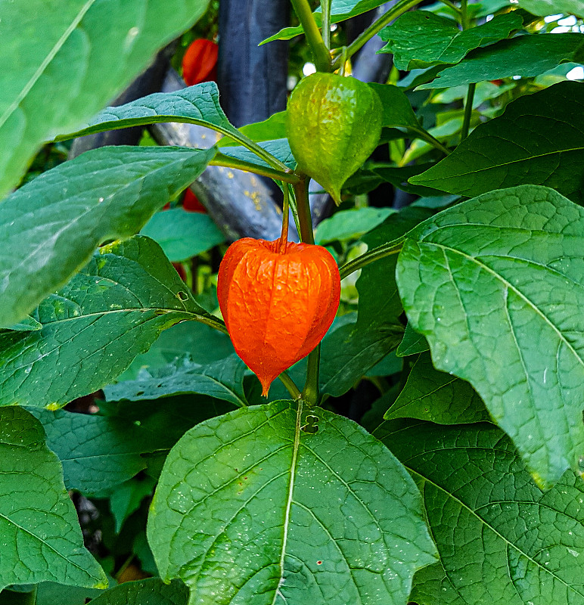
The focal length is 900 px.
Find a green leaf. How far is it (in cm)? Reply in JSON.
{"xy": [119, 437], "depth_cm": 38.9}
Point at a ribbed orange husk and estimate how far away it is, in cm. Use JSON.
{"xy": [276, 302], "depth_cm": 29.9}
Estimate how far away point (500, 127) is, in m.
0.346
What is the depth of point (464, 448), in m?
0.333
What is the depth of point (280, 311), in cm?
30.0
